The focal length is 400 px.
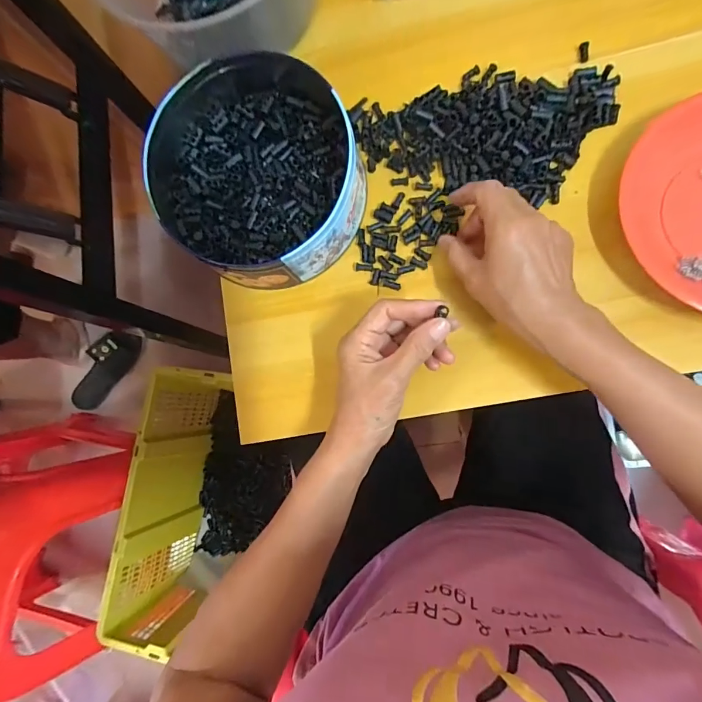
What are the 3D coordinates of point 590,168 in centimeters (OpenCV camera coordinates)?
(21.7, -16.6, 36.3)

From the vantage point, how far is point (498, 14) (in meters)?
0.41

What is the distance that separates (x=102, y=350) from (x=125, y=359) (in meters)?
0.06

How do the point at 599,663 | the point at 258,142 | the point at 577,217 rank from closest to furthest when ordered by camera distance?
the point at 599,663, the point at 577,217, the point at 258,142

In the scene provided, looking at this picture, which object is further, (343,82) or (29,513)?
(29,513)

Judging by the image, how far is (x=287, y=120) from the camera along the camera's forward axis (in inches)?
15.30

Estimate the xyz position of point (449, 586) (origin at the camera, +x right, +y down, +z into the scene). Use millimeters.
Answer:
(63, 151, 256)

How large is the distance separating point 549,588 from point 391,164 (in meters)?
0.37

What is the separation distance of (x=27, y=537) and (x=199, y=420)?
336 millimetres

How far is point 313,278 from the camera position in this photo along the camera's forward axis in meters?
0.39

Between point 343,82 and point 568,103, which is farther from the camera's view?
point 343,82

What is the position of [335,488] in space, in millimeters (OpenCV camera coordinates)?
(-12, 107, 309)

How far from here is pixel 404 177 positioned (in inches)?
15.26

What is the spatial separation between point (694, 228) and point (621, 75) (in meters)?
0.15

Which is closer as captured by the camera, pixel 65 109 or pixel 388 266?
pixel 388 266

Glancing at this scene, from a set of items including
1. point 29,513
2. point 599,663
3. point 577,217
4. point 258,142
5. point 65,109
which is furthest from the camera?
point 29,513

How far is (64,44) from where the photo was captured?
1.587 feet

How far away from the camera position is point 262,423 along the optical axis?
0.38 m

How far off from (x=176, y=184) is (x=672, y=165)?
0.45 metres

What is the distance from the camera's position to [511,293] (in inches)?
11.79

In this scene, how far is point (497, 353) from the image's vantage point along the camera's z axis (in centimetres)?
35.9

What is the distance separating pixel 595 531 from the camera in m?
0.43

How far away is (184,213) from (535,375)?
356 millimetres
